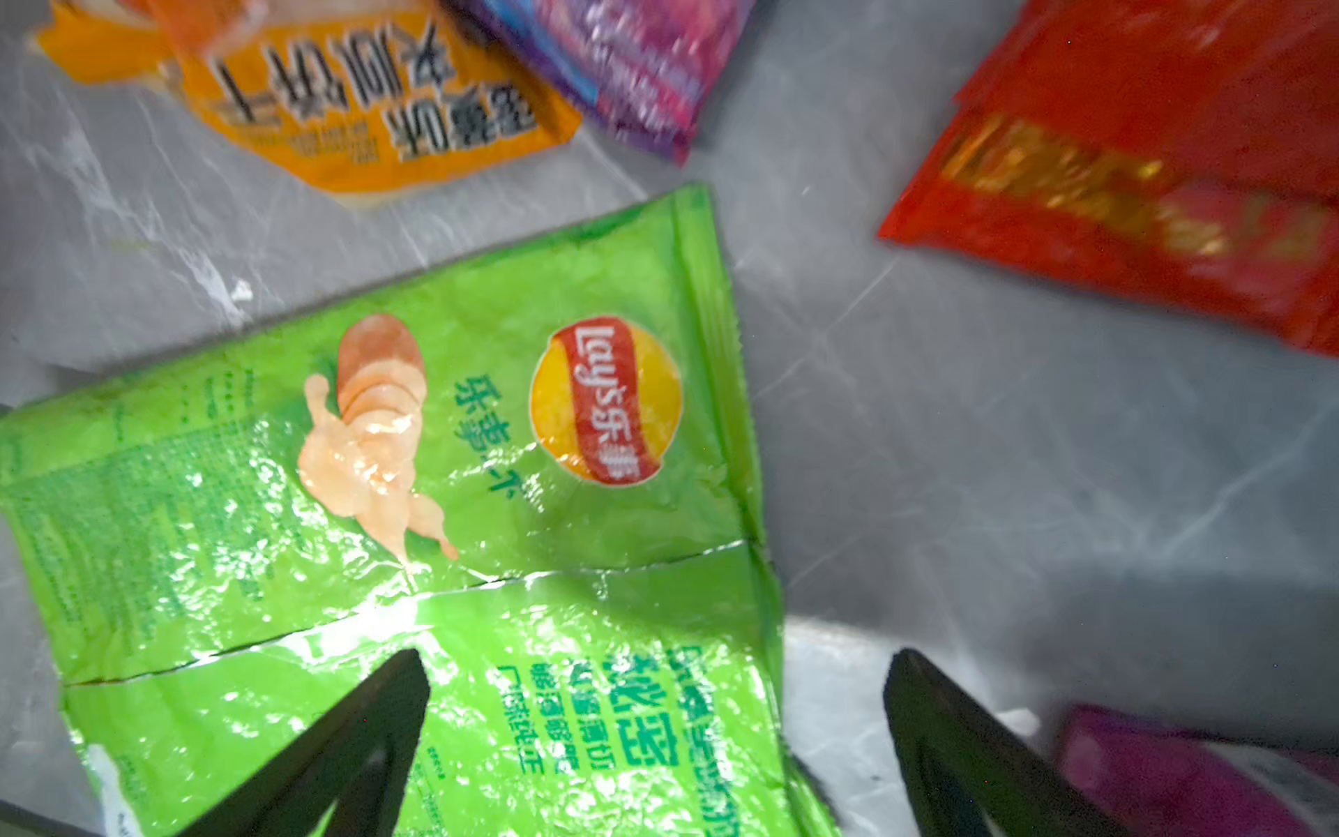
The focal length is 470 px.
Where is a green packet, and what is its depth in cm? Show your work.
Location: (588, 457)
Endpoints: (344, 303), (407, 594)
Size in pixels = sqrt((407 - 344)**2 + (594 - 303)**2) = 298 px
True size ~ 7.4 cm
Depth = focal length * true size / size in pixels = 470 * 7.4 / 298 = 11.7 cm
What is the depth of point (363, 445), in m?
0.118
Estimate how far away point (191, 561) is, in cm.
12.7
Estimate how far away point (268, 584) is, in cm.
12.7
